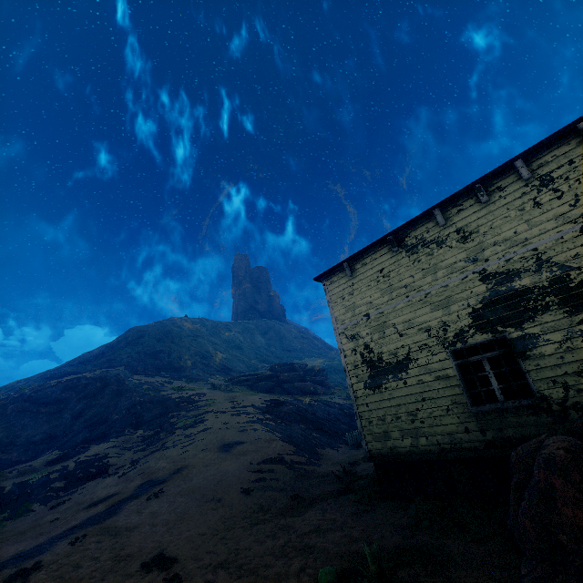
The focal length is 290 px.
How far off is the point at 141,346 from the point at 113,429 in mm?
22644

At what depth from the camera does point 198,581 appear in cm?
551

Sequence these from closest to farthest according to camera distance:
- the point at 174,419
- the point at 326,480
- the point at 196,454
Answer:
the point at 326,480 → the point at 196,454 → the point at 174,419

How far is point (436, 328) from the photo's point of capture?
7863 millimetres

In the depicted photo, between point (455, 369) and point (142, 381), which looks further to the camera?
point (142, 381)

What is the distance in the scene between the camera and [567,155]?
21.2 ft

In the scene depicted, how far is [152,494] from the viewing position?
11305mm

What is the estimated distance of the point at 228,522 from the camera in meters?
8.32

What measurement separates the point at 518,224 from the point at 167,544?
11674mm

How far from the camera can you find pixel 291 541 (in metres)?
6.53

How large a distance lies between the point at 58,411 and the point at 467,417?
32040mm

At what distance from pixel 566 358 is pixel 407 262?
4162mm

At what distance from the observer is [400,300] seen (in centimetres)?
873

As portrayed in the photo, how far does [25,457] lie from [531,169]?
3438cm

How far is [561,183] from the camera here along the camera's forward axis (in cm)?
645

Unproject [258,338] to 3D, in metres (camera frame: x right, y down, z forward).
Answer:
(-7.96, 11.23, 69.75)

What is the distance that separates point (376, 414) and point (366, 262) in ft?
15.6

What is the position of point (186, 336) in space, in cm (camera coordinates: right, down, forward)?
(-1737, 744, 4812)

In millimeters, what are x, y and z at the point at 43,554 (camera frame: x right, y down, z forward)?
(-7072, 7487, 8305)

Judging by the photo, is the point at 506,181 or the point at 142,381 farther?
the point at 142,381

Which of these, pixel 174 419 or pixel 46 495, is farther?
pixel 174 419

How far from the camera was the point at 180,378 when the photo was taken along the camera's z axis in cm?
3553

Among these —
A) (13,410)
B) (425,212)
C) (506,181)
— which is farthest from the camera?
(13,410)
